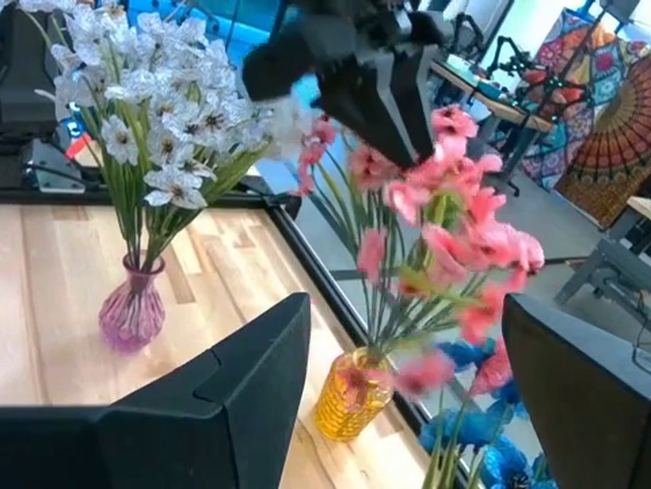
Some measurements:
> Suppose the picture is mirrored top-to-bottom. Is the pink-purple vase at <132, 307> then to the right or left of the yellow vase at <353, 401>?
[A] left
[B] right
A
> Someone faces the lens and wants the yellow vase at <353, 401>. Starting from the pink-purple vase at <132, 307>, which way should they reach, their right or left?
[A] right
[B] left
B
